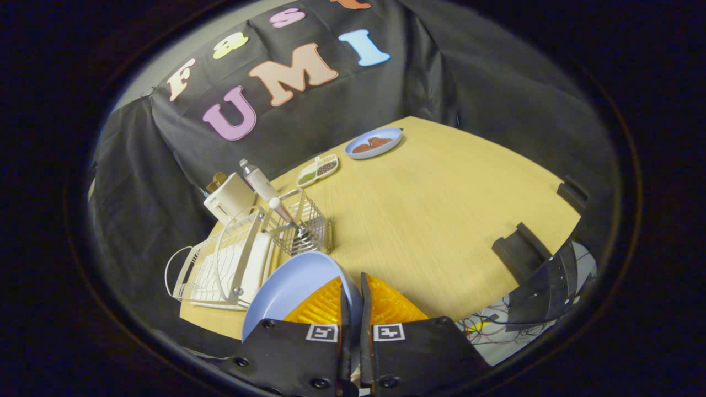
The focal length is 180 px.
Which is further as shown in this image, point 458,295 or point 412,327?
point 458,295

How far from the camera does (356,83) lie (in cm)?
62.6

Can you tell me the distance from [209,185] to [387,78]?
0.914m

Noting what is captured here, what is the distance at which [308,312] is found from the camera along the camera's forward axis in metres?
0.084

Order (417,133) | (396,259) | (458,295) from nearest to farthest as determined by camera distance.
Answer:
(458,295), (396,259), (417,133)

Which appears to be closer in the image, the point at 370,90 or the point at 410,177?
the point at 410,177

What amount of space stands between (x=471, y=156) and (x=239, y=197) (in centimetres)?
73.9

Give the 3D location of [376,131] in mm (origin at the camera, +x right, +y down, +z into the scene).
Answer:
(73, -307, 597)

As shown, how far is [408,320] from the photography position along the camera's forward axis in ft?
0.247

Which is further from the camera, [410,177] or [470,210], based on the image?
[410,177]

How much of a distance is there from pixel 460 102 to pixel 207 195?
158.6 cm

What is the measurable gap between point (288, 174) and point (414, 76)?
30.59 inches

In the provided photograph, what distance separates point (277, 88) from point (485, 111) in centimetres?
96.9

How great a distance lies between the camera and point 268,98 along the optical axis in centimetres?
63.2

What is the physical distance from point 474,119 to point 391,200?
0.769 metres

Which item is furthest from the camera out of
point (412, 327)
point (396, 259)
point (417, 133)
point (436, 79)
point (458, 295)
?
point (436, 79)

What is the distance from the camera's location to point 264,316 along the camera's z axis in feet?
0.586

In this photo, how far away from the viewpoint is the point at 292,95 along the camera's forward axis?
2.109ft

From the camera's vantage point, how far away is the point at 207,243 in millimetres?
437

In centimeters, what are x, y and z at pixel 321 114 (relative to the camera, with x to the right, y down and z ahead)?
(-16.1, -48.4, 72.4)

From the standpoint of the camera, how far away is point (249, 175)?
20.36 inches

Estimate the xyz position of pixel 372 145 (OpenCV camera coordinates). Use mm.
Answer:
(51, -225, 554)

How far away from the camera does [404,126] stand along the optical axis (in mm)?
599
